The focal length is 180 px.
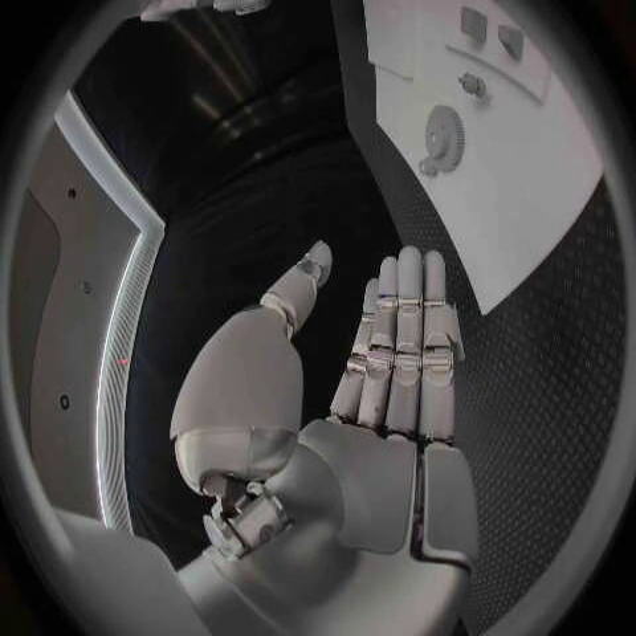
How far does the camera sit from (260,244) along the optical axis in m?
1.128

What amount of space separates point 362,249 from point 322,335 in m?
0.534

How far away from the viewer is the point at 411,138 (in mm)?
186

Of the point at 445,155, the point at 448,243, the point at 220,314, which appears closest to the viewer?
the point at 445,155

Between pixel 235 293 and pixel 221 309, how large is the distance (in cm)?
11.6

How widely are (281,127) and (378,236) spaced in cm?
104.4

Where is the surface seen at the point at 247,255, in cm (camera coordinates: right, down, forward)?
(-48.8, -33.5, 112.2)

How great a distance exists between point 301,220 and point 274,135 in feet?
2.325

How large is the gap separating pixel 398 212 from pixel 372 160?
0.136 meters

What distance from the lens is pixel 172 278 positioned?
1.196 m

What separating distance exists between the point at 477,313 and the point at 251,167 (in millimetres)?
1767

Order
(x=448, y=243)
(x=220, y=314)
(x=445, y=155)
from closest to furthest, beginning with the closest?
(x=445, y=155) → (x=448, y=243) → (x=220, y=314)

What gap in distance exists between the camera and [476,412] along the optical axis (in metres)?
0.180

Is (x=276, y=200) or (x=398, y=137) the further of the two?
(x=276, y=200)

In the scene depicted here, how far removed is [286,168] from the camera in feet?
4.270

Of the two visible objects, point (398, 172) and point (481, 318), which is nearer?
point (481, 318)

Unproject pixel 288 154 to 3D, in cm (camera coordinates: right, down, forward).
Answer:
(-28.5, -114.8, 133.3)

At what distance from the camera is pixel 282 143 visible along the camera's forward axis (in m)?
1.237

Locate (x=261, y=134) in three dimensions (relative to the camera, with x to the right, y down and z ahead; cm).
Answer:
(-46.8, -116.5, 111.5)

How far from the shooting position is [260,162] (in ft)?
4.324

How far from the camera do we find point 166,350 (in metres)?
1.021

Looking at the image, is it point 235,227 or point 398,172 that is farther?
point 235,227

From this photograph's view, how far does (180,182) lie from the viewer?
115.4cm
